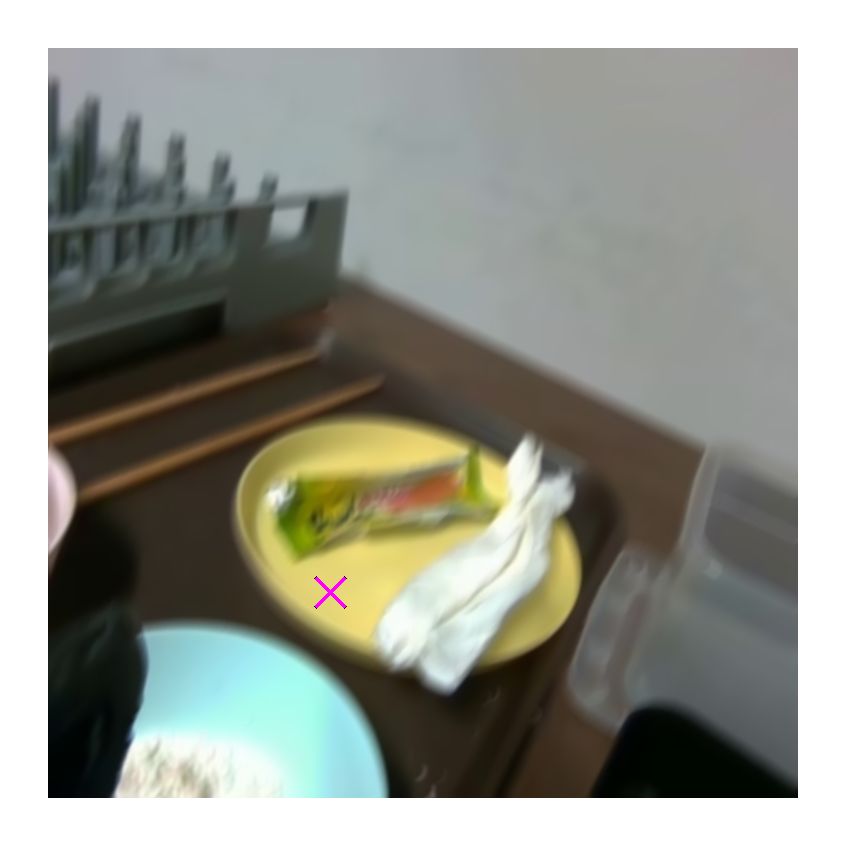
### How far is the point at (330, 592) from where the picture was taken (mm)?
326

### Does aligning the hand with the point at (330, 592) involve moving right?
No.

